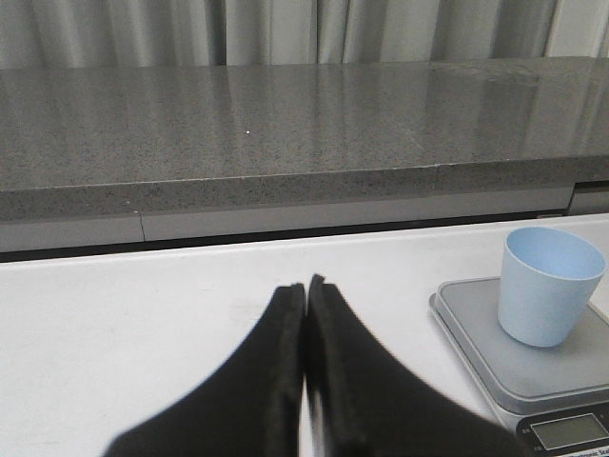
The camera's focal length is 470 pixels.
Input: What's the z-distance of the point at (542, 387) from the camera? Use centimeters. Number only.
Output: 36.5
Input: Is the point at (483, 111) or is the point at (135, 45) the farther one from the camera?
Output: point at (135, 45)
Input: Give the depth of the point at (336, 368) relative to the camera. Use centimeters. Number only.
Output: 7.9
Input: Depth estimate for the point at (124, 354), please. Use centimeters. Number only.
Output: 43.8
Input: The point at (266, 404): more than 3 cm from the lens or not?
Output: Yep.
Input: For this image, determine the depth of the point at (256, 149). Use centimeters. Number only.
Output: 63.8
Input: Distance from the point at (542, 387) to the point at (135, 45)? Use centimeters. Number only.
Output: 101.6
